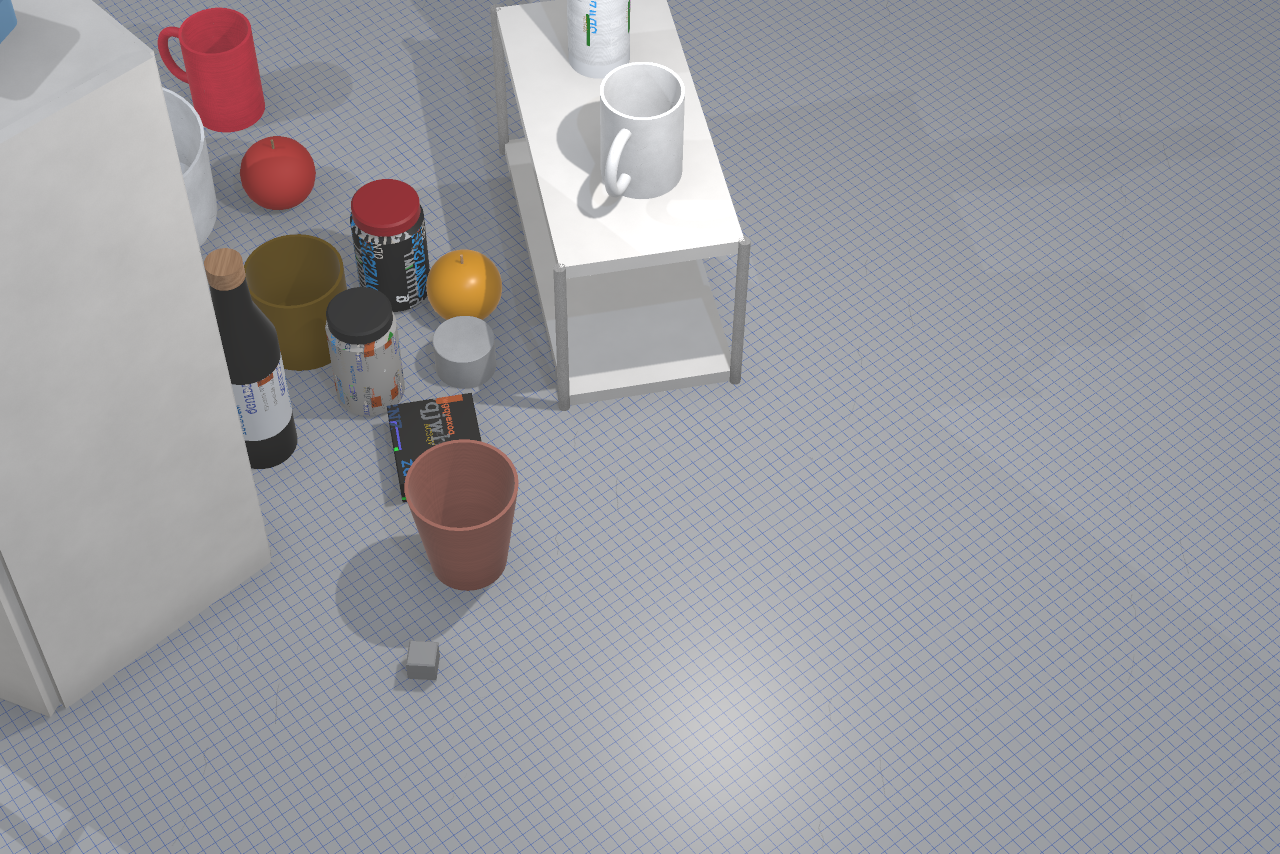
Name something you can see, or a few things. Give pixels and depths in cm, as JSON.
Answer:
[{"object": "cup", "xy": [463, 500], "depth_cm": 171.4}]

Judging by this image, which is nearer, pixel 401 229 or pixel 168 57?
pixel 401 229

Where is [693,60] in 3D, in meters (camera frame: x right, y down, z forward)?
(0.055, -0.376, 2.109)

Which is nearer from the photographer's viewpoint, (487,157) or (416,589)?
(416,589)

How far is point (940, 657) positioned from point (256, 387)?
60.3 centimetres

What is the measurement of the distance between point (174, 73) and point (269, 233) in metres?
0.222

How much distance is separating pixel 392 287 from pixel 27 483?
1.633 feet

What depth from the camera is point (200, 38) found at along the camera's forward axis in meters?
2.019

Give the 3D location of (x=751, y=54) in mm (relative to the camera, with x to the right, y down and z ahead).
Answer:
(115, -383, 2116)

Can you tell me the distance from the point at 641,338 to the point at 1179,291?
508mm

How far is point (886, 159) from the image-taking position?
6.634ft

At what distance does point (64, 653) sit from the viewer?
158.6 centimetres

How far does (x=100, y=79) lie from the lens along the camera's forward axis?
1271 millimetres

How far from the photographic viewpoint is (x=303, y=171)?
1936 millimetres

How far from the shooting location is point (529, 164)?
199.3cm

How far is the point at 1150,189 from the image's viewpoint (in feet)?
6.560

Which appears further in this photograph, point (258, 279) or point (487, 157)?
point (487, 157)

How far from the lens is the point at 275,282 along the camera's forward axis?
187.0 cm
